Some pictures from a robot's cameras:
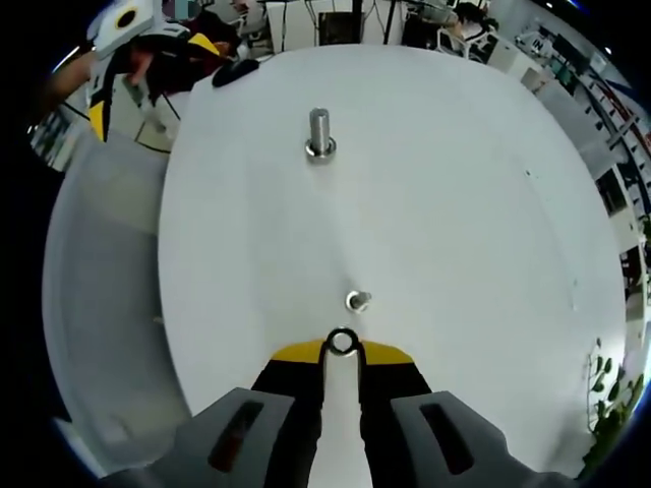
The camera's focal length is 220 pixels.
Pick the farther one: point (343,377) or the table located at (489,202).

The table located at (489,202).

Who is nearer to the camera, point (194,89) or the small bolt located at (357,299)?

The small bolt located at (357,299).

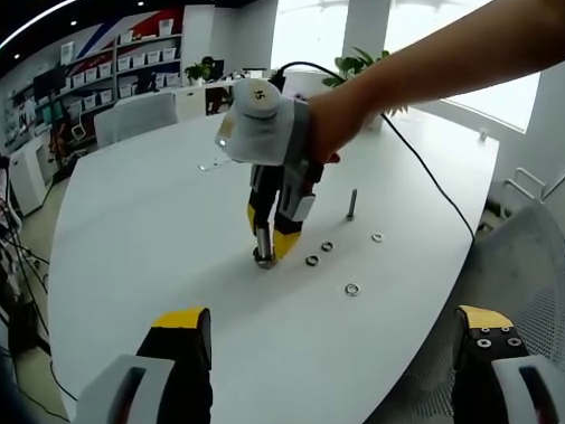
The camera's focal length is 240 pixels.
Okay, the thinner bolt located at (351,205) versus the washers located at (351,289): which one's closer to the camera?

The washers.

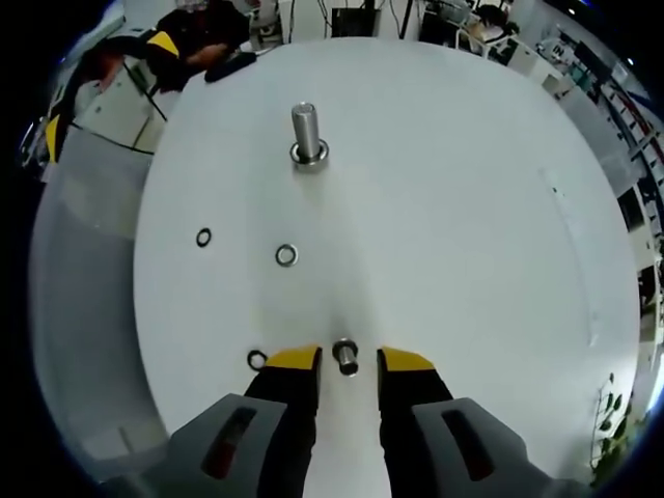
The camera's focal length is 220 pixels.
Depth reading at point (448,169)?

8.0 in.

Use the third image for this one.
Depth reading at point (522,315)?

6.3 in.

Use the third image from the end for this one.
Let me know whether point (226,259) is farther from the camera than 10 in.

No.

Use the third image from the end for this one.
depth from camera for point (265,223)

8.5 in.

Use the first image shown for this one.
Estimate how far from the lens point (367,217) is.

8.6 in.

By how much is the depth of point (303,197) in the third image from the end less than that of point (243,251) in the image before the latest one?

4.8 in.

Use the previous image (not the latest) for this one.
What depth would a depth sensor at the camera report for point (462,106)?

68.3 in.

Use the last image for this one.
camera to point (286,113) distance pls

8.9 in.

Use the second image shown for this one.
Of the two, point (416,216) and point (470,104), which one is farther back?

Point (470,104).

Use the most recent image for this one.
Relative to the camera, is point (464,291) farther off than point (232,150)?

No.

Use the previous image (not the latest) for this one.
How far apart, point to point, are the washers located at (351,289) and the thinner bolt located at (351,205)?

6.4 in.

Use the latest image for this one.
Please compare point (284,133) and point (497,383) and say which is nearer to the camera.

Point (497,383).

